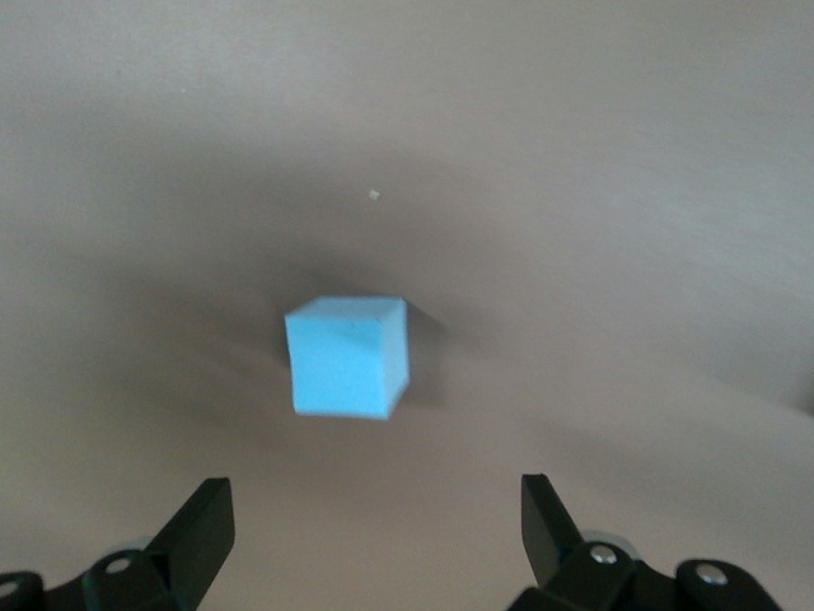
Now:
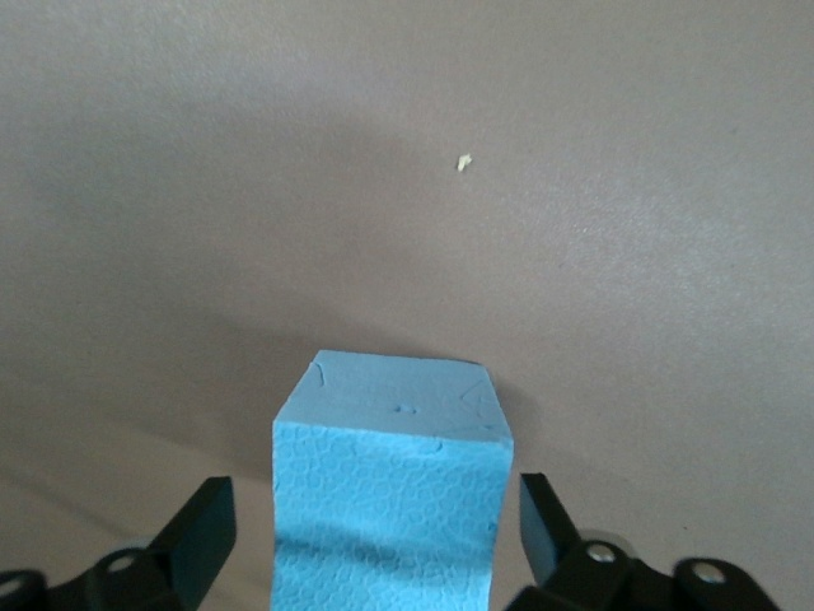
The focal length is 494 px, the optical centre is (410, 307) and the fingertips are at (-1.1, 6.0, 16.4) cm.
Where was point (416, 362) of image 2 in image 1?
[366, 298]
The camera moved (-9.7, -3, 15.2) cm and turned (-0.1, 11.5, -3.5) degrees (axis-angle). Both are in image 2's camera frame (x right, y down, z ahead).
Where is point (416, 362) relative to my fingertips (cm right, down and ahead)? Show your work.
Match in image 1: (366, 298)
Lens distortion: small
With the camera's turn undone = (366, 298) rotated by (0.1, -11.5, 3.5) degrees = (264, 291)
Disparity in x = 264 - 416 = -152 px
Pixels from centre = 264 - 410 = -146 px
Depth = (focal length * move right - pixels from centre * move ahead) / disparity = (494 * (-9.7) - (-146) * 15.2) / (-152) = (-4791.8 - (-2219.2)) / (-152) = -2572.6 / (-152) = 16.9 cm
Right of the camera = (x - centre x) * depth / focal length = (416 - 410) * 16.9 / 494 = 0.2 cm
Down from the camera = (y - centre y) * depth / focal length = (362 - 307) * 16.9 / 494 = 1.9 cm
From the fingertips = (right, down, depth) - fingertips = (0.2, 1.9, 16.9) - (-1.1, 6.0, 16.4) = (1.3, -4.1, 0.5) cm
Between the fingers? no
